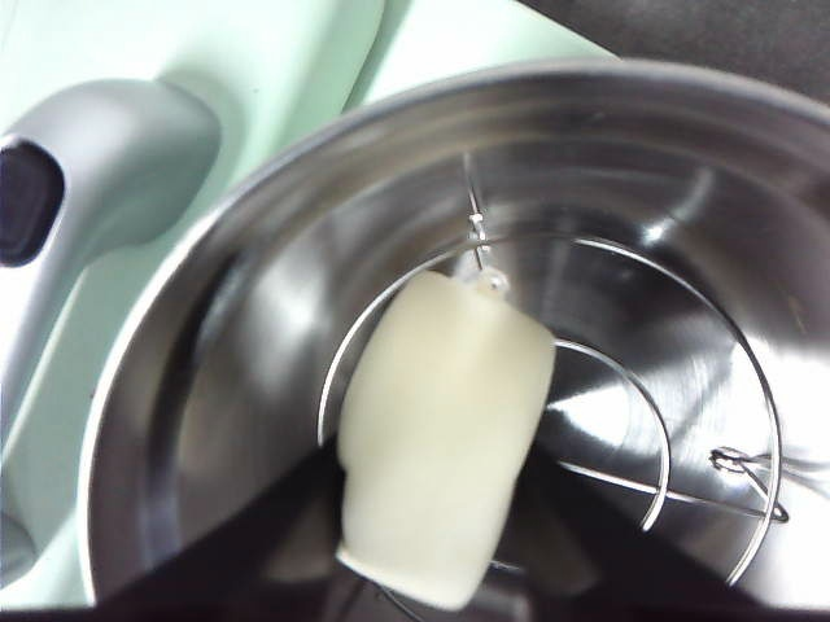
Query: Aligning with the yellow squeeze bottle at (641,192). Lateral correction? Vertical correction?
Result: not found
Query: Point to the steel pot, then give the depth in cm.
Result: (247,259), 9.8 cm
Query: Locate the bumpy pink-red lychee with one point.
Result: not found
